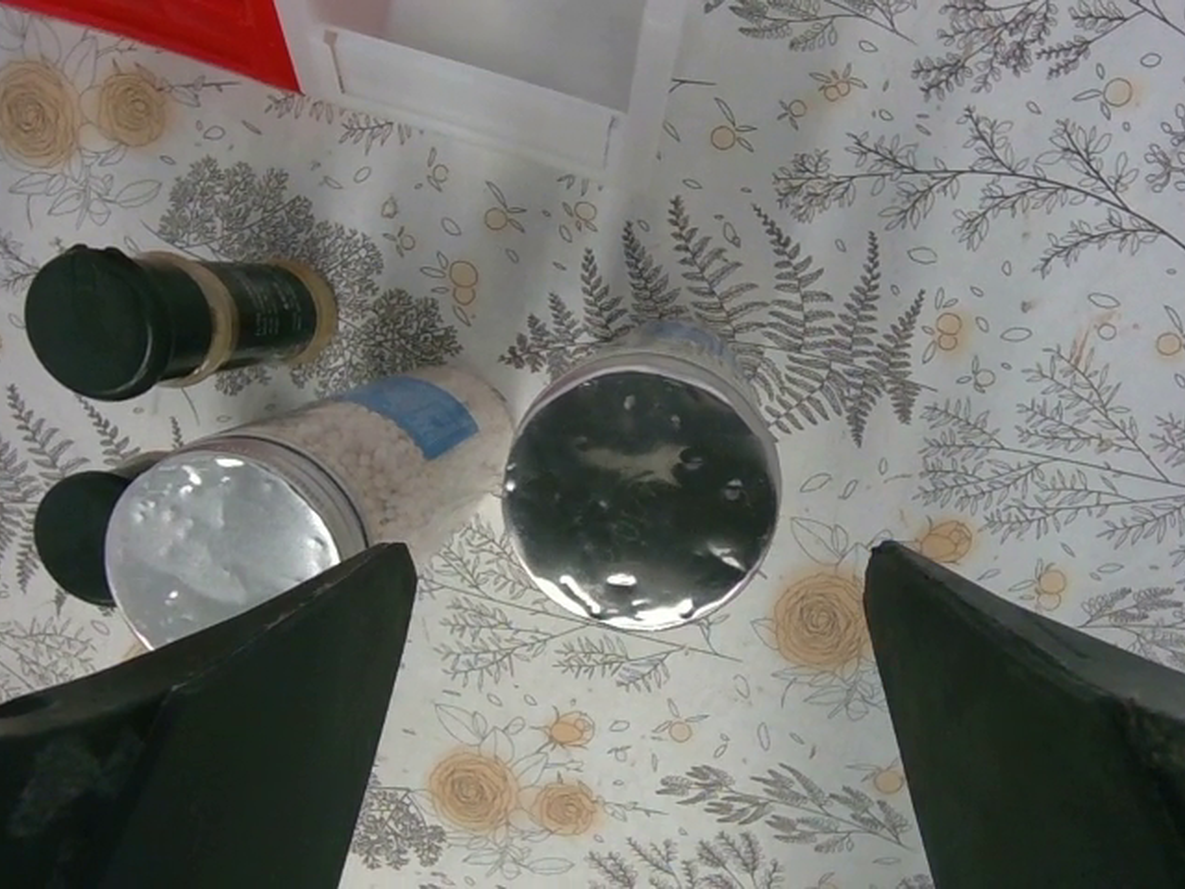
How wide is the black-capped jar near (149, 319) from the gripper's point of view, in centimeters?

3.8 cm

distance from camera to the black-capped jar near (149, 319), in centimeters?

21.0 cm

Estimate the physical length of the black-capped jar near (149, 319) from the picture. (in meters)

0.104 m

